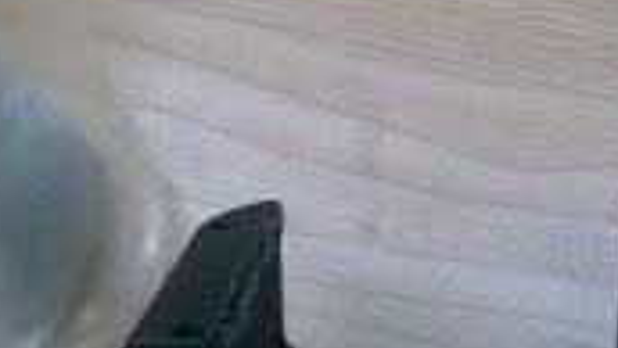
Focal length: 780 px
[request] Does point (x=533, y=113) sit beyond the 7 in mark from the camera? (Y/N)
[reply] N
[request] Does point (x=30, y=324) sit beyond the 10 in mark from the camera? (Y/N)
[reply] N
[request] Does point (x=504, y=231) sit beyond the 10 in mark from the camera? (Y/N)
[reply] N
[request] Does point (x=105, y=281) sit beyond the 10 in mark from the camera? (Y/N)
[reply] N
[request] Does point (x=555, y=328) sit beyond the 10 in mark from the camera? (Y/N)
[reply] N
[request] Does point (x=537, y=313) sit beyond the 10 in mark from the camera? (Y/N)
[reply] N
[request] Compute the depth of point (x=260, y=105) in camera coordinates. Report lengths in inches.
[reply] about 5.9 in
